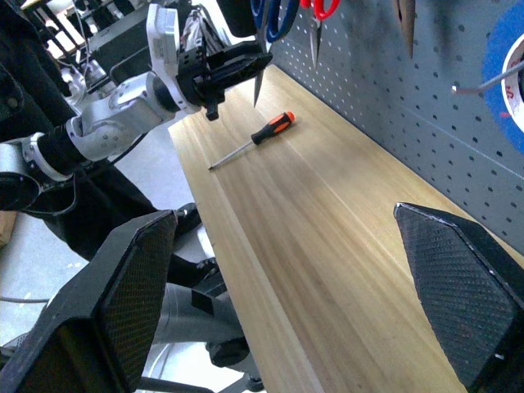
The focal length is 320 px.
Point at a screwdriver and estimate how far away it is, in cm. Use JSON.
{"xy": [281, 123], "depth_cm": 57.6}
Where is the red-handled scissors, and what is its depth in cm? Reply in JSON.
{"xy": [319, 14], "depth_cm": 35.1}
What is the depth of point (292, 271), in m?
0.41
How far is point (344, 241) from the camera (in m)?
0.41
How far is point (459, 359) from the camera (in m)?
0.07
